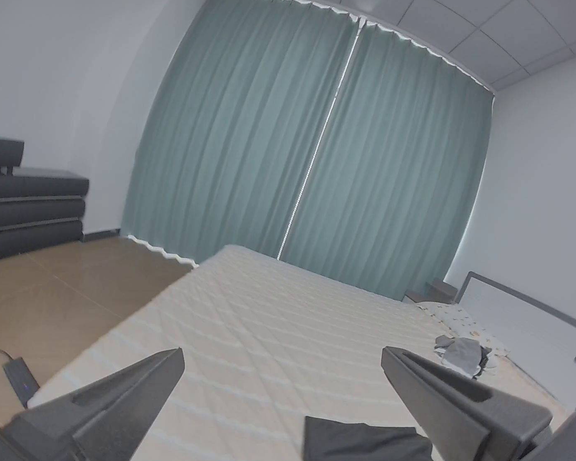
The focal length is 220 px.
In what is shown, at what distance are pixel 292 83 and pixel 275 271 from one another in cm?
161.4

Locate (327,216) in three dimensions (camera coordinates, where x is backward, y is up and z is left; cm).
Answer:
(-186.6, 12.6, -33.8)

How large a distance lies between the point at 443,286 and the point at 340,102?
197.5 centimetres

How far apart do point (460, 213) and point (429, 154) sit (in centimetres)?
67.0

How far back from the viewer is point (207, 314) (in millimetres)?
610

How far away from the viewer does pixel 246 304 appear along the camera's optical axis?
0.766m

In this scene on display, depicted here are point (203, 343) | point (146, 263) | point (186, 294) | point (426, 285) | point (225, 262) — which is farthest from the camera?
point (426, 285)

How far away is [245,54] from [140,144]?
130.8 centimetres

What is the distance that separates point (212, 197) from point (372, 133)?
1519 millimetres

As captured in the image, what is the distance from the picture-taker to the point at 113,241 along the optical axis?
66.54 inches

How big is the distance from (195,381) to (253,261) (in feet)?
3.165

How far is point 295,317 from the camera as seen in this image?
2.635 feet

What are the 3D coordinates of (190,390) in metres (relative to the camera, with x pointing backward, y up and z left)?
(-0.330, -0.307, 0.188)

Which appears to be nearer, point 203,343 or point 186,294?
point 203,343

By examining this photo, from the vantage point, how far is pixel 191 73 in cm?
169.6

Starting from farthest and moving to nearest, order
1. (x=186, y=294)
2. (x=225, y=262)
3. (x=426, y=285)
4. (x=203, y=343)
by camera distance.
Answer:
(x=426, y=285) > (x=225, y=262) > (x=186, y=294) > (x=203, y=343)

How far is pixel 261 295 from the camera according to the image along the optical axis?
2.930ft

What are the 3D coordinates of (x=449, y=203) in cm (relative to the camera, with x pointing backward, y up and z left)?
(-182.4, 28.4, -157.7)

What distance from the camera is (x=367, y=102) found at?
1729mm

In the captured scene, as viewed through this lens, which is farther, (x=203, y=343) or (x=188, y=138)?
(x=188, y=138)

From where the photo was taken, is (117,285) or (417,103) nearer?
(117,285)

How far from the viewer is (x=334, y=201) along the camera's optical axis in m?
1.850

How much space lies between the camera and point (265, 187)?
6.036ft
